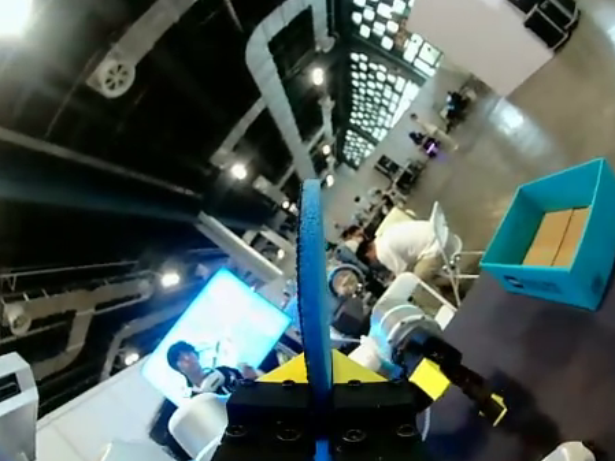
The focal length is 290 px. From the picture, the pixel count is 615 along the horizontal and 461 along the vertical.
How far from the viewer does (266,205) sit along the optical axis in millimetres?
8327

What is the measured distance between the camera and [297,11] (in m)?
5.285

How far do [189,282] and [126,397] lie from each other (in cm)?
514.7

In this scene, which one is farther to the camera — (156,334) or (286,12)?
(156,334)

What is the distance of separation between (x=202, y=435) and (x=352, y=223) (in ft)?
23.561

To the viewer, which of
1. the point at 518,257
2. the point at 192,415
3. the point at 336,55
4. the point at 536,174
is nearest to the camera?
the point at 192,415

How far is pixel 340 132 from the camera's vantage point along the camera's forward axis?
8239 millimetres

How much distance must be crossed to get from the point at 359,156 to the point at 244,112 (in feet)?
11.460

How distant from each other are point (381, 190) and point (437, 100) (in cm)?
299.2

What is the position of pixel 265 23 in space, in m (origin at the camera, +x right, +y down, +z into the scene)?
(-0.976, -4.475, 5.024)

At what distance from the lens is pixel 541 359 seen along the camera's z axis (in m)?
0.416

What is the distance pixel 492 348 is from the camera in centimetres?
60.4

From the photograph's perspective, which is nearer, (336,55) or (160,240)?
(160,240)

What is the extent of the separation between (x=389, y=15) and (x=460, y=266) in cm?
616.4

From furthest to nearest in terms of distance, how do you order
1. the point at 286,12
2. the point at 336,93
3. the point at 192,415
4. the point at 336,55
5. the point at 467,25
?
1. the point at 336,93
2. the point at 336,55
3. the point at 286,12
4. the point at 467,25
5. the point at 192,415

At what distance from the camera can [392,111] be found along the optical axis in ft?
24.467

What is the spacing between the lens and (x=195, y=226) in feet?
22.848

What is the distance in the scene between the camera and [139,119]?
15.366 ft

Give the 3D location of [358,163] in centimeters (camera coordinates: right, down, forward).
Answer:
(144.8, -195.2, 811.3)

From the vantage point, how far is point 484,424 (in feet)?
1.439

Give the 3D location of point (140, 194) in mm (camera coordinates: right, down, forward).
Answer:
(-3649, -814, 5520)

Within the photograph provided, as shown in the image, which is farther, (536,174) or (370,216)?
(370,216)

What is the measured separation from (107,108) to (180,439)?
18.617ft
